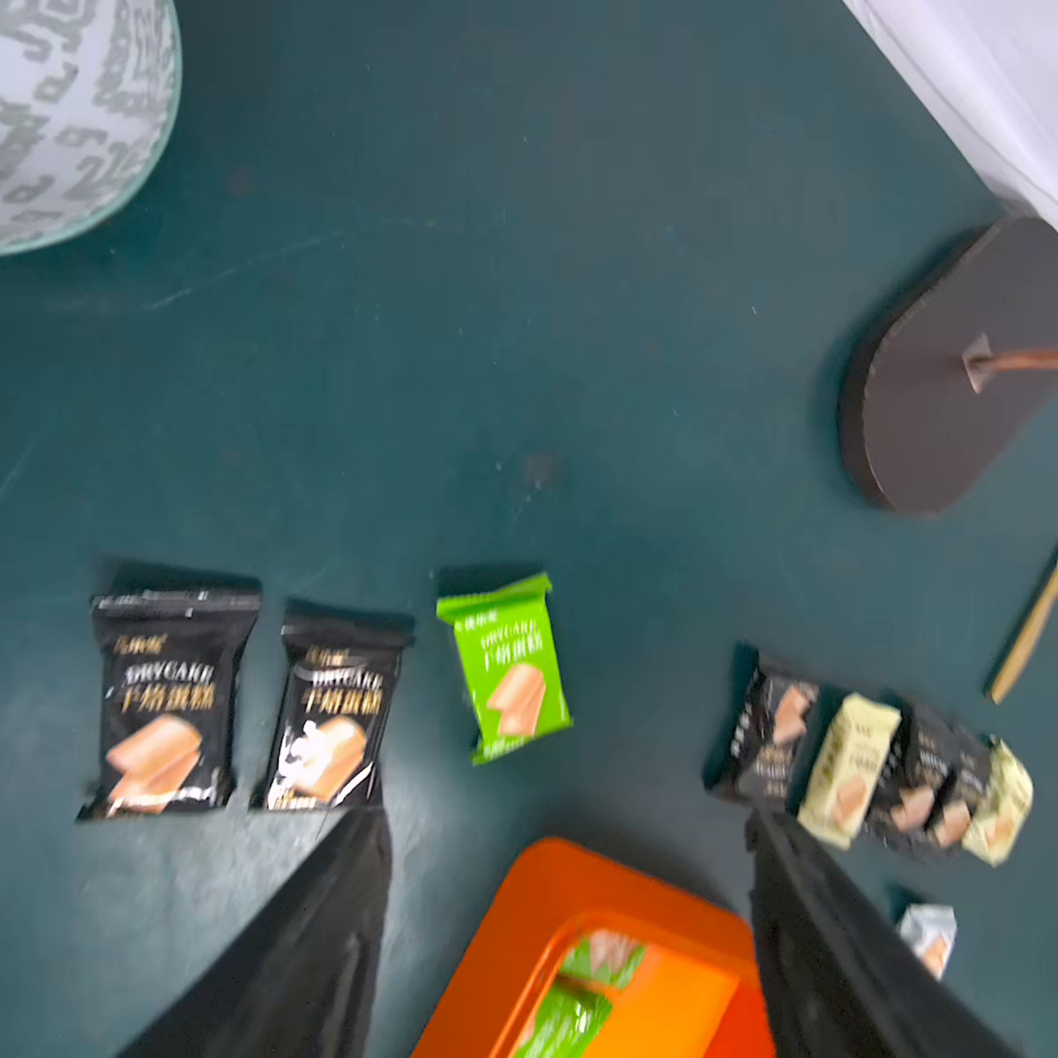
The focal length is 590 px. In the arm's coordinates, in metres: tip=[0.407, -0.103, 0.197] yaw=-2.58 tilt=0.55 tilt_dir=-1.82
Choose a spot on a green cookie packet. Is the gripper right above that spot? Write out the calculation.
Green cookie packet: at (606, 957)
Spot straight below the gripper: (401, 597)
Offset right in the picture ≈ 0.090 m
Offset up in the picture ≈ -0.177 m
Picture right, in the arm's axes = (cos(yaw), sin(yaw)) = (cos(-2.58), sin(-2.58)) = (-0.846, -0.533)
Picture up, in the arm's axes = (-sin(yaw), cos(yaw)) = (0.533, -0.846)
Move = offset right · picture right + offset up · picture up = 0.090 · (-0.846, -0.533) + (-0.177) · (0.533, -0.846) = (-0.170, 0.102) m
Goal = tip + move = (0.407, -0.103) + (-0.170, 0.102) = (0.237, -0.001) m
Distance to move = √((-0.170)² + 0.102²) = 0.198 m
Lined up (within 0.02 m)? 0.198 ≥ 0.02, so no
